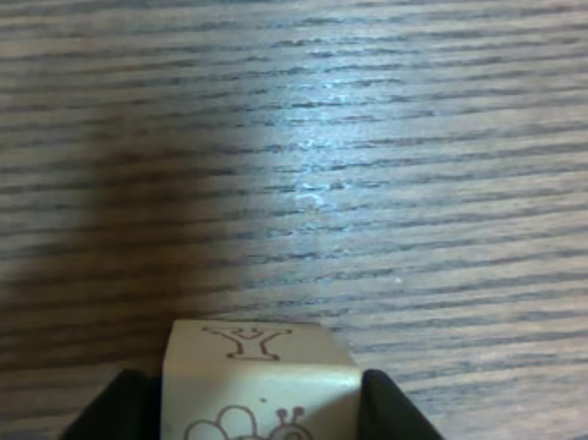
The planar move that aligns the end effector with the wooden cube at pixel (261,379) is 5 mm to the right and 11 mm up.
